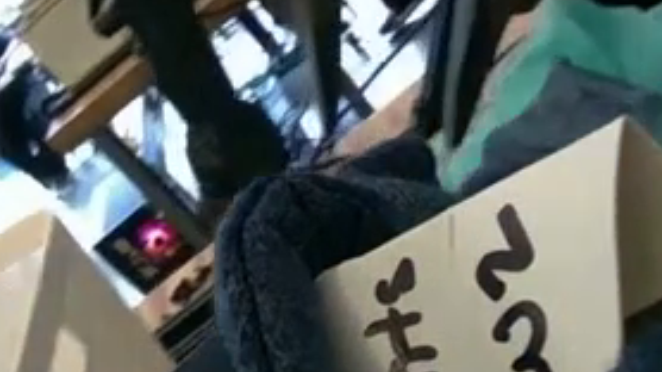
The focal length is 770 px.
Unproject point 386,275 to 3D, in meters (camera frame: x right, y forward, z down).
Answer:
(0.006, 0.081, 0.009)

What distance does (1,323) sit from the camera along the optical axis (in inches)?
22.52

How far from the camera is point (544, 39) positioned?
561mm

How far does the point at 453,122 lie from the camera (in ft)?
0.870

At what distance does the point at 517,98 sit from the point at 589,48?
61 mm

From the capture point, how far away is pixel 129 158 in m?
2.078

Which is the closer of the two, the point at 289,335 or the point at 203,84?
the point at 289,335

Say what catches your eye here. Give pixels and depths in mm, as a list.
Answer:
- card [498,356]: 71 mm

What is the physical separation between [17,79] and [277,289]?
394.9 cm

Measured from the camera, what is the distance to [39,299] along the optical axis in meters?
0.445

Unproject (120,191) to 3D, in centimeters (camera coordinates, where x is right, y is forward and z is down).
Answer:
(-69.3, 248.2, 1.9)

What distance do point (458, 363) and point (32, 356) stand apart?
38.5cm

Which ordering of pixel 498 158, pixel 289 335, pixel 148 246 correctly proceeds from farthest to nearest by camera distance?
pixel 148 246
pixel 498 158
pixel 289 335

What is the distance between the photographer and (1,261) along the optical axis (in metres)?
0.551

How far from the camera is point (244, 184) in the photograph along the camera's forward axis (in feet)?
2.099

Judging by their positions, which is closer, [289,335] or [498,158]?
[289,335]

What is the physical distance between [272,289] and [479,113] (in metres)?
0.512

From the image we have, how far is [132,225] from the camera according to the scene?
224.2 cm
